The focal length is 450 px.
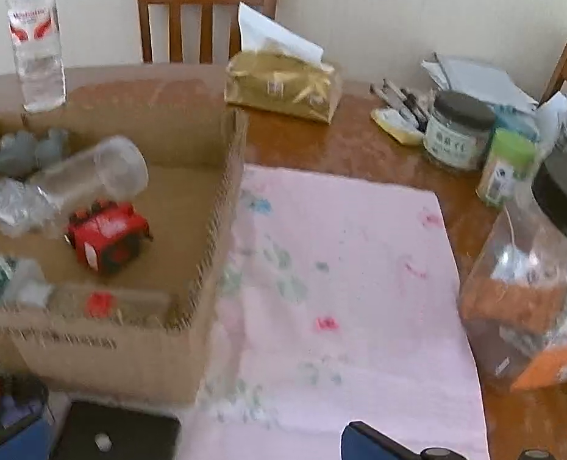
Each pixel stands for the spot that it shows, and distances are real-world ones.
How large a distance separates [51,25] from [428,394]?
0.560m

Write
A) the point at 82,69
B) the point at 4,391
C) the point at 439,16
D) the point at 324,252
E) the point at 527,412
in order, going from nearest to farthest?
1. the point at 4,391
2. the point at 527,412
3. the point at 324,252
4. the point at 82,69
5. the point at 439,16

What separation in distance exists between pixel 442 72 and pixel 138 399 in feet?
3.886

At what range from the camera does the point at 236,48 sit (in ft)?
3.984

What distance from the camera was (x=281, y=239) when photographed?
0.367 meters

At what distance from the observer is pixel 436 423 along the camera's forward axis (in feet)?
0.837

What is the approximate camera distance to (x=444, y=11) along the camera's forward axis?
1180 mm

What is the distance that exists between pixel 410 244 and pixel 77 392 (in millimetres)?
287

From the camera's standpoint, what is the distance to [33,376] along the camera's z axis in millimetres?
224

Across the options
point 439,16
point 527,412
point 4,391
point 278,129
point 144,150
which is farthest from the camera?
point 439,16

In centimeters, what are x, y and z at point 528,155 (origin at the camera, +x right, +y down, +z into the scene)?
(25.0, -8.5, 41.0)

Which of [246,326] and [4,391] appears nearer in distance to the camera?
[4,391]

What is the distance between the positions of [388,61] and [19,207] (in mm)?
1214

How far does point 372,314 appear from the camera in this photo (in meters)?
0.317

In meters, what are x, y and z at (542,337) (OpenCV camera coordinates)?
(0.166, 0.058, 0.248)

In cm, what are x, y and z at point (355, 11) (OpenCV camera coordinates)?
(22.9, -63.5, 120.0)

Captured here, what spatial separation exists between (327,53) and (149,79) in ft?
2.630

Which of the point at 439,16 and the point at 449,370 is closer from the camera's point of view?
the point at 449,370

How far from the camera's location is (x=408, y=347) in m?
0.298

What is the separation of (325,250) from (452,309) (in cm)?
11.1

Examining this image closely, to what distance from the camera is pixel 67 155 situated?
378 mm

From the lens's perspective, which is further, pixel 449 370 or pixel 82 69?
pixel 82 69

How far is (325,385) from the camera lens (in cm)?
26.8
